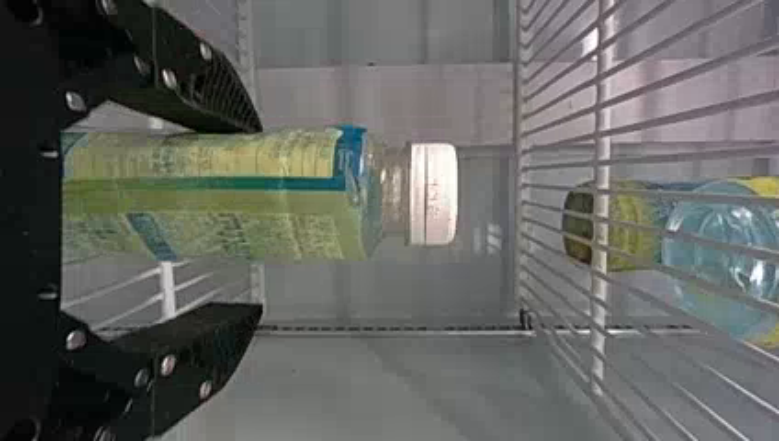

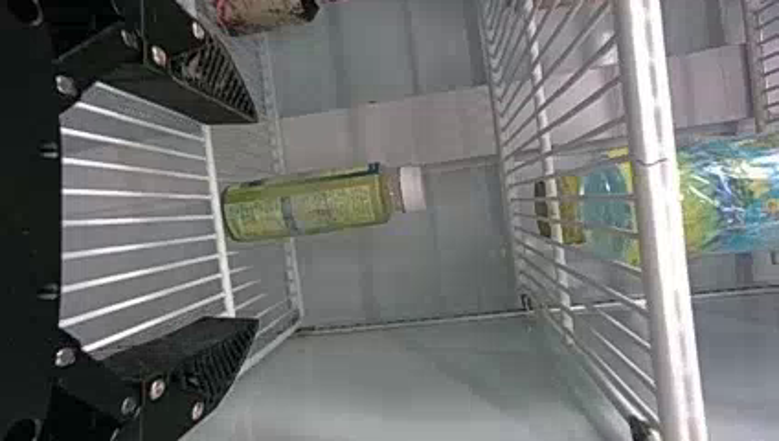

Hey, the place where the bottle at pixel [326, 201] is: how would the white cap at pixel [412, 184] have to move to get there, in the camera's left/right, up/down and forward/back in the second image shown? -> 0.073 m left, 0.014 m down and 0.001 m back
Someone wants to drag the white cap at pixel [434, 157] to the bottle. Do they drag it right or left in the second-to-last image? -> left
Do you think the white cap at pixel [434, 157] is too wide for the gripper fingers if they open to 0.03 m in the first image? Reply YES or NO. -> NO
